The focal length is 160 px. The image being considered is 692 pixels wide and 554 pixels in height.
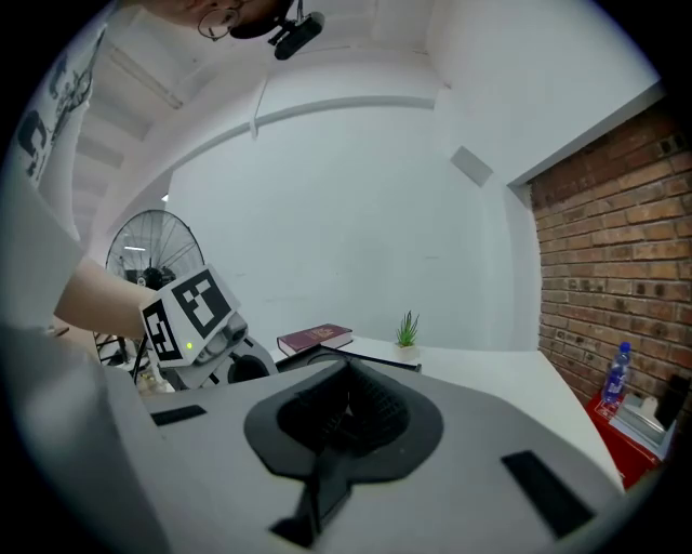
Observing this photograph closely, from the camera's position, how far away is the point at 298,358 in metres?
0.336

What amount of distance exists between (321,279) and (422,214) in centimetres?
67.5

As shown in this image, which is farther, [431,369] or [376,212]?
[376,212]

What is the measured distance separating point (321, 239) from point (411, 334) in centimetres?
68.1

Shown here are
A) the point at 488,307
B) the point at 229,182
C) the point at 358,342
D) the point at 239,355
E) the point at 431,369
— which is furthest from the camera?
the point at 229,182

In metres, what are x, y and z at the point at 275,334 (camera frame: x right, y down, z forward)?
(-0.449, 0.361, 0.940)

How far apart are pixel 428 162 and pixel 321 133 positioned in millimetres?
734

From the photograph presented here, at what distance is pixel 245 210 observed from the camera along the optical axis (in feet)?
3.138

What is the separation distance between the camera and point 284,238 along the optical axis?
92.5 cm

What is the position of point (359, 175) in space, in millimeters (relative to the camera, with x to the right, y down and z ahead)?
(72, -598, 875)

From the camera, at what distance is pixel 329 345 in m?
0.549

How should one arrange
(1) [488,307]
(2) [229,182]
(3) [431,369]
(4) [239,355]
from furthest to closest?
1. (2) [229,182]
2. (1) [488,307]
3. (3) [431,369]
4. (4) [239,355]

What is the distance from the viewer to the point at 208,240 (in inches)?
39.22

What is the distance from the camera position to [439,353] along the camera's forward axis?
46.7 centimetres

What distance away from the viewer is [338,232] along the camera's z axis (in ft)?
2.920

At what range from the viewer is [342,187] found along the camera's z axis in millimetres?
886

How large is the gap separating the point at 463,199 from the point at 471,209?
7.9 cm

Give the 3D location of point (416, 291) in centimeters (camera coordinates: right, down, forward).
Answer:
(37.8, 7.9, 84.6)

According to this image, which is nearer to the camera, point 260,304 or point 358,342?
point 358,342

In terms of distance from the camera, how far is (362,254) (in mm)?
877

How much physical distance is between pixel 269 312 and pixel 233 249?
1.644 ft

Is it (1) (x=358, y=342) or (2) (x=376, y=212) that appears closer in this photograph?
(1) (x=358, y=342)

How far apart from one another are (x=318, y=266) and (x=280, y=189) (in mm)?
564
